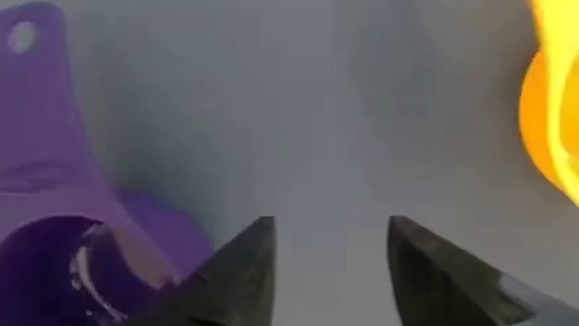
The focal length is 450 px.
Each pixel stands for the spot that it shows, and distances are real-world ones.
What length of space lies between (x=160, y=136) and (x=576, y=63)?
15.6 cm

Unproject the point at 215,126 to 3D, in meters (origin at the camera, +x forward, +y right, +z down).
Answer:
(0.180, -0.029, -0.014)

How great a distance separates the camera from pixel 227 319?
0.062 metres

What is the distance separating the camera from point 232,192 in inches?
7.29

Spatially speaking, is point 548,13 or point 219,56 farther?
point 219,56

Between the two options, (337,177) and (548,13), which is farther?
(337,177)

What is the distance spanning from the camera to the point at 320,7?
16.2cm

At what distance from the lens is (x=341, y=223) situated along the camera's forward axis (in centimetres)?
18.1

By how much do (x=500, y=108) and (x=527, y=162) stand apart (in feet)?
0.075

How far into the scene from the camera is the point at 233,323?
6.4 centimetres

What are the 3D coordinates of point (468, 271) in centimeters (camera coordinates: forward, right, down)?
(7.5, 3.1, 1.8)

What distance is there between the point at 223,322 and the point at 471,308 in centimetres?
3.6

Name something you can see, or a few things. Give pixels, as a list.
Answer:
- purple measuring cup (49, 256)

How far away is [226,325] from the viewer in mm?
61

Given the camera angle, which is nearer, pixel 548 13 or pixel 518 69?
pixel 548 13

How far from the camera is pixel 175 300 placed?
6.7cm

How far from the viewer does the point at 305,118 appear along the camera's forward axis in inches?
6.81

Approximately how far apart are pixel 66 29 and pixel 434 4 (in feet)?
0.462
